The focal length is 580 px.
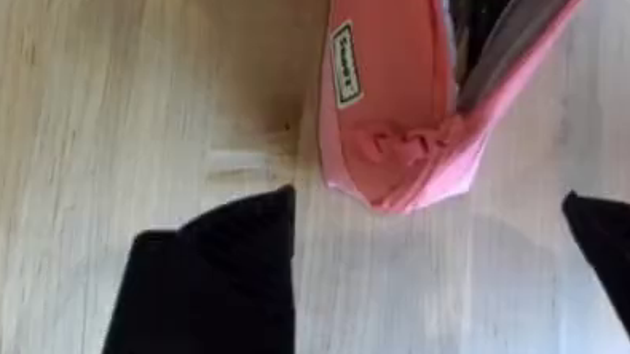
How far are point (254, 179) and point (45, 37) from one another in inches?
5.40

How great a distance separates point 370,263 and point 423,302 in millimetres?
33

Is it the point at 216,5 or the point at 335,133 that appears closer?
the point at 335,133

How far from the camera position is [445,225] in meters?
0.303

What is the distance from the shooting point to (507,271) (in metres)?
0.301

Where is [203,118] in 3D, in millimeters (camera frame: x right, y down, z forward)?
(-59, -31, 306)

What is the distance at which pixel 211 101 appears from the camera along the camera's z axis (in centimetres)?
30.8

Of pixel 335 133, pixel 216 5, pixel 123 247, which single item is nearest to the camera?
pixel 335 133

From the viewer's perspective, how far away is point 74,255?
0.291 m

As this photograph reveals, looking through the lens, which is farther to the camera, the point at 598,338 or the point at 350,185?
the point at 598,338

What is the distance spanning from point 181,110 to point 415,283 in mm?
151

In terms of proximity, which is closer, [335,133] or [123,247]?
[335,133]

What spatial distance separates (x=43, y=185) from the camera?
0.296 meters

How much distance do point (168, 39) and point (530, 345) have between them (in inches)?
9.71

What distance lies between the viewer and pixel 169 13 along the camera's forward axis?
12.38 inches

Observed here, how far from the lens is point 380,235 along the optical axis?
0.300 metres

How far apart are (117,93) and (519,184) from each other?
0.714 ft

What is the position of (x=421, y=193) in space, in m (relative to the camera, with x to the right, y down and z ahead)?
(0.045, 0.007, 0.246)

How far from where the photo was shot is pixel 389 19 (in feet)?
0.775

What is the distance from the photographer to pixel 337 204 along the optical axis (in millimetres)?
302

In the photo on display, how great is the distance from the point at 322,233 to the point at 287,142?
0.051 metres

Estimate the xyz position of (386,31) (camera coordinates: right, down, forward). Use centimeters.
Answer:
(2.9, -5.9, 23.7)

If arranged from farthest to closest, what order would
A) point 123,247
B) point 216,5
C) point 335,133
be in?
1. point 216,5
2. point 123,247
3. point 335,133
